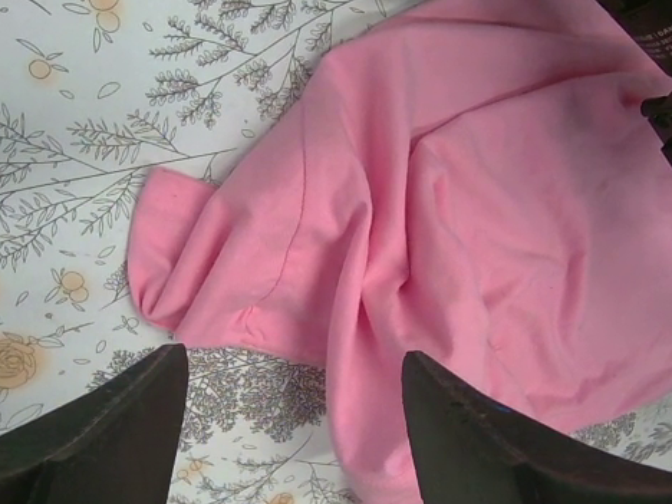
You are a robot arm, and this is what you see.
Between the spot at [621, 17] and the garment located at [496, 230], the distance is 13.5 cm.
Between the spot at [164, 218] and the spot at [89, 3], the distance is 10.0 cm.
Between the spot at [193, 379] and the spot at [171, 279], the distance is 6.5 cm.
Between the spot at [79, 461] and the spot at [417, 56], the distance is 26.5 cm.
From where the picture was taken, the spot at [89, 3] is about 24.6 cm away.
The z-distance from the camera to the spot at [621, 17] is 27.2 cm.
